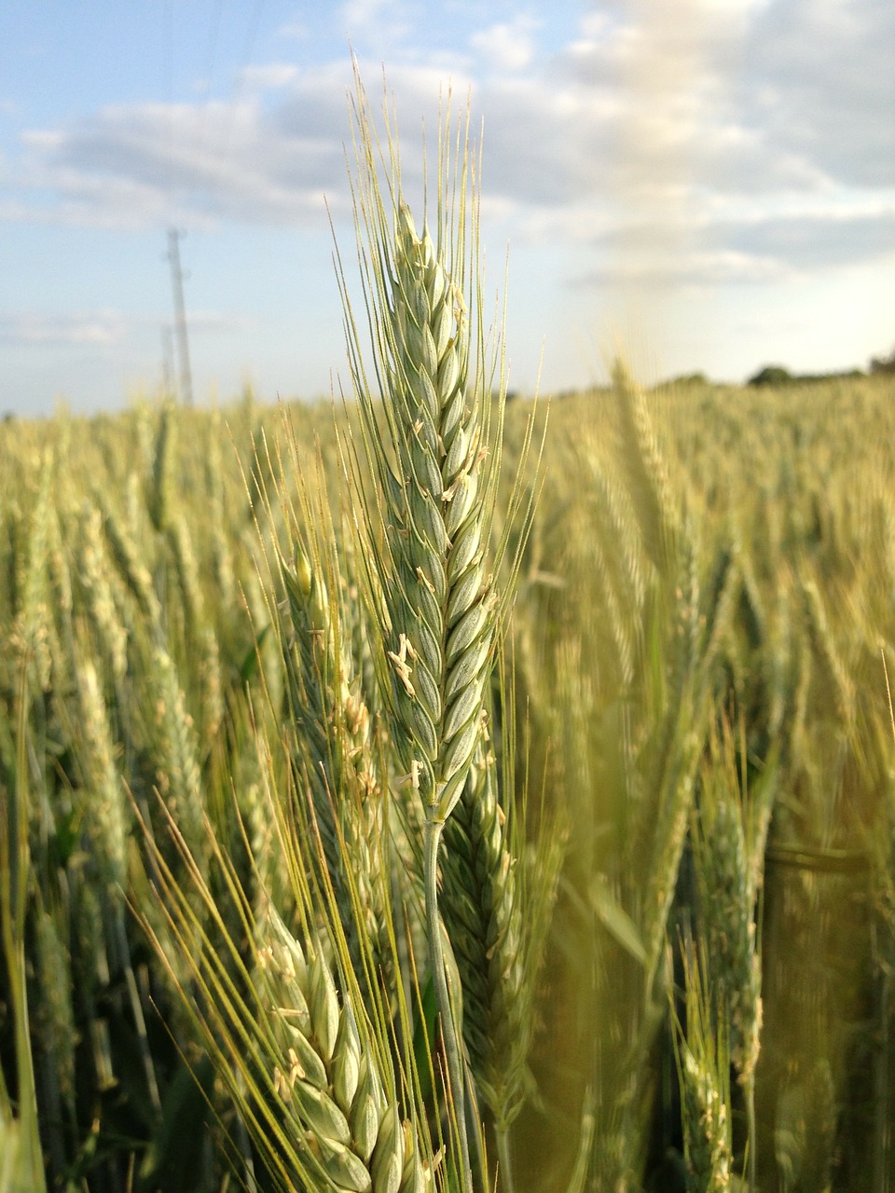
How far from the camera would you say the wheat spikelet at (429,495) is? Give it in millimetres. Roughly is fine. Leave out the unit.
217
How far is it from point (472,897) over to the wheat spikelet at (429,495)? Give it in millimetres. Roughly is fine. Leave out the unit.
81
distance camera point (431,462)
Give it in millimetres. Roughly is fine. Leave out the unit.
218
